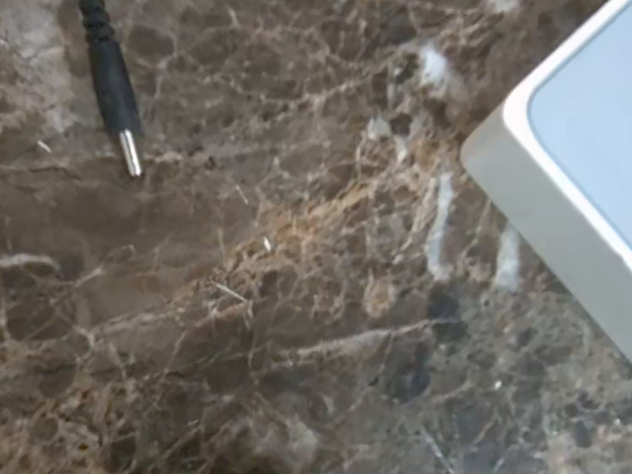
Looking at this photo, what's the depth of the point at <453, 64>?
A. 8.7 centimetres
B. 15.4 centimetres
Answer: B.
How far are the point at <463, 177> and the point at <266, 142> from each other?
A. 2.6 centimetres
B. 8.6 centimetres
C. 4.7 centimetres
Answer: C.
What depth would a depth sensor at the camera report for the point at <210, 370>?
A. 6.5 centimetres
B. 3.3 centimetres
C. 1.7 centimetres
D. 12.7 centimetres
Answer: D.
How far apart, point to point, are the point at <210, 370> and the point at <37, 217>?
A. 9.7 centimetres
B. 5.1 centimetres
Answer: B.
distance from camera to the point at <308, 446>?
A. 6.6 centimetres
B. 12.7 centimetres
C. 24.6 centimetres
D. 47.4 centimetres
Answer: B.
